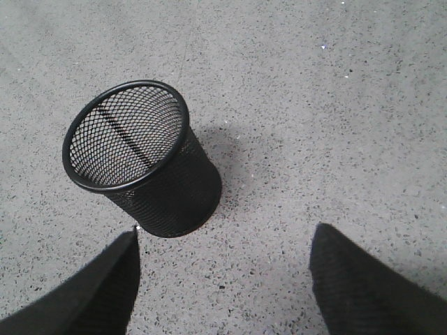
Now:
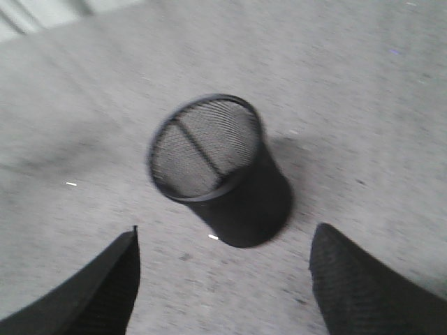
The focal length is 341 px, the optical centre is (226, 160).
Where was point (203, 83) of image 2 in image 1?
[138, 70]
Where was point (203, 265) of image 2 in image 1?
hidden
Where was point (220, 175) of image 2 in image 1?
[146, 163]
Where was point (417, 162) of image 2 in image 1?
[338, 152]
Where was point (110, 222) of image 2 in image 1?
[26, 214]
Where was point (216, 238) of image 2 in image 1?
[139, 228]
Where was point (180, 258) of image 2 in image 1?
hidden
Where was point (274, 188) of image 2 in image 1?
[198, 175]
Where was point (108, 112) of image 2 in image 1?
[32, 97]
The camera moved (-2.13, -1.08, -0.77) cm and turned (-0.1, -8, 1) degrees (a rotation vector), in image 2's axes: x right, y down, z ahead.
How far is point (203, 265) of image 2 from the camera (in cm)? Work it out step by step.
In image 1: hidden, so can't triangulate
Depth ≈ 29.3 cm
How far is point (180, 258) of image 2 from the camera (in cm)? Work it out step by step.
In image 1: hidden, so can't triangulate
Depth ≈ 30.6 cm
